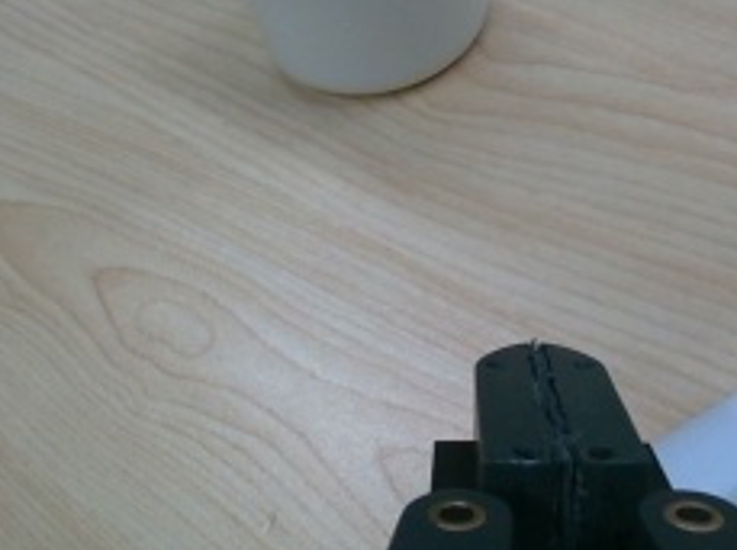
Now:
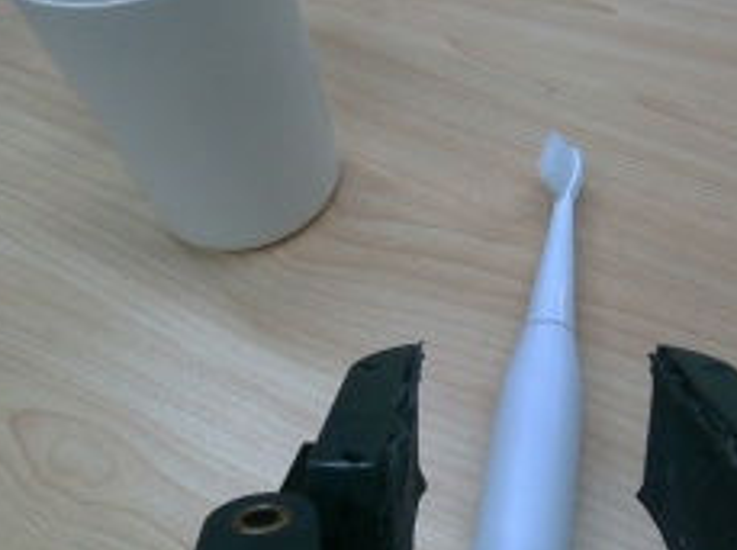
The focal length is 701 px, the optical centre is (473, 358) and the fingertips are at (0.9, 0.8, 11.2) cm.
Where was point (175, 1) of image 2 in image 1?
out of view
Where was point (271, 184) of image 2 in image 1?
[412, 25]
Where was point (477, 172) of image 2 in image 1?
[658, 13]
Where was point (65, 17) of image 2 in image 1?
out of view
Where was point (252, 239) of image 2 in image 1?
[381, 83]
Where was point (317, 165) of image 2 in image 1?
[464, 4]
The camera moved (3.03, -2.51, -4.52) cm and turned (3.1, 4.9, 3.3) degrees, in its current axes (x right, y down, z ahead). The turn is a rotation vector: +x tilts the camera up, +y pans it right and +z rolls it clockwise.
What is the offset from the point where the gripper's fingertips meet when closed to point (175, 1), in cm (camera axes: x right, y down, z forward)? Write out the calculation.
In image 1: out of view, so can't triangulate
Estimated depth ≈ 17.4 cm
Right of the camera ≈ -7.5 cm
Down from the camera ≈ -9.0 cm
Offset = (right, down, depth) - fingertips = (-7.5, -9.0, 17.4) - (0.9, 0.8, 11.2) = (-8.4, -9.8, 6.2) cm
Would the fingertips close on that exact spot? no
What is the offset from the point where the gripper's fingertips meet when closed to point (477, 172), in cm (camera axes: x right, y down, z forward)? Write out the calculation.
In image 1: (658, 13)
Lens distortion: small
With the camera's turn undone = (658, 13) rotated by (-3.1, -4.9, -3.3) degrees = (573, 56)
Shift in y = 56 - 172 = -116 px
Pixels from centre = 56 - 358 = -302 px
Depth = (focal length × move down - pixels from centre × move ahead) / shift = (701 × (-2.51) - (-302) × (-4.52)) / (-116) = (-1759.51 - 1365.04) / (-116) = -3124.55 / (-116) = 26.9 cm
Right of the camera = (x - centre x) × depth / focal length = (477 - 473) × 26.9 / 701 = 0.2 cm
Down from the camera = (y - centre y) × depth / focal length = (172 - 358) × 26.9 / 701 = -7.1 cm
Offset = (right, down, depth) - fingertips = (0.2, -7.1, 26.9) - (0.9, 0.8, 11.2) = (-0.7, -7.9, 15.7) cm
Would the fingertips close on that exact spot? no
